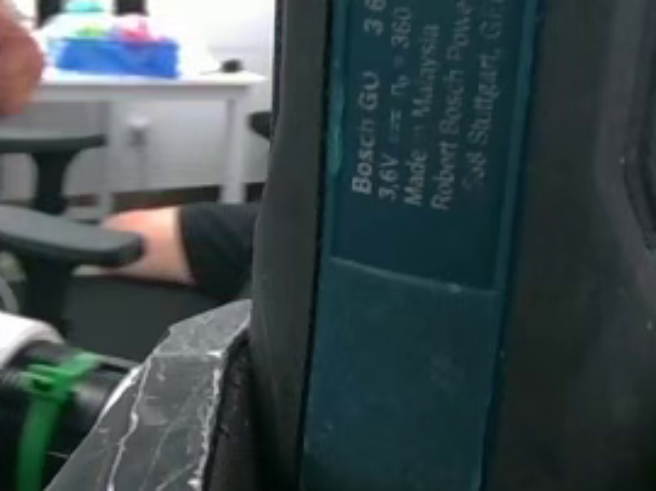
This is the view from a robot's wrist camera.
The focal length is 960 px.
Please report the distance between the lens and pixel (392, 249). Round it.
approximately 7 cm

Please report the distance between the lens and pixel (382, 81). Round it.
approximately 6 cm

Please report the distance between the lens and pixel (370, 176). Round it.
approximately 7 cm

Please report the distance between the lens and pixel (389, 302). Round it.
approximately 7 cm

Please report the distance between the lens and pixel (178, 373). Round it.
approximately 8 cm

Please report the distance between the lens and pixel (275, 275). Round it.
approximately 7 cm

